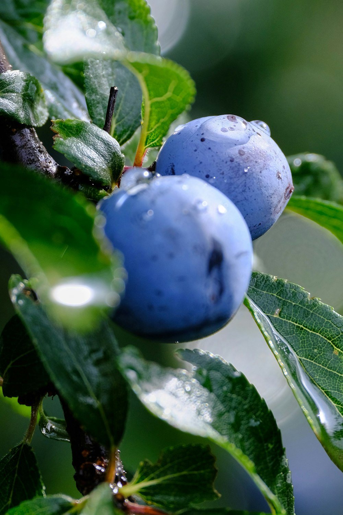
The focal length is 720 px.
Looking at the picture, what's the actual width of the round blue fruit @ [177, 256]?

0.5 inches

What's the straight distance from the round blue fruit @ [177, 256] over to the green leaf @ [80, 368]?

0.5 inches

